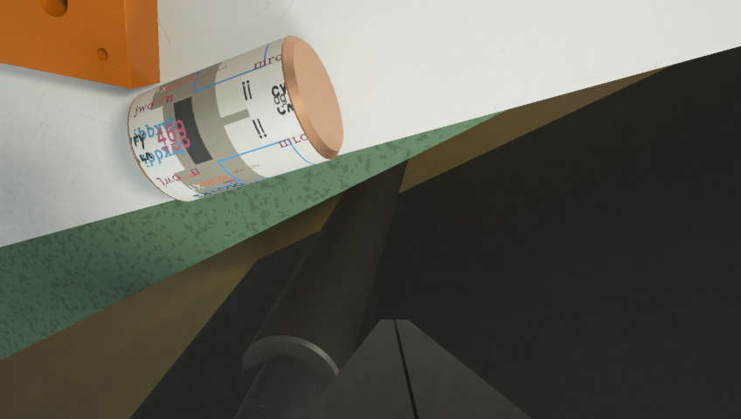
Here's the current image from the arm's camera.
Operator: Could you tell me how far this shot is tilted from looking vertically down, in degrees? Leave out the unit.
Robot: 25
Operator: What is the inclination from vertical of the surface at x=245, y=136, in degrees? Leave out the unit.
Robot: 82
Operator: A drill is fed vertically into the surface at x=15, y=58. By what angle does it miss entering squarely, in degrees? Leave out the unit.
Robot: 0
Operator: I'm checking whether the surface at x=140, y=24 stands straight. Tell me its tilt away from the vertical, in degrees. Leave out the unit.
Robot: 0
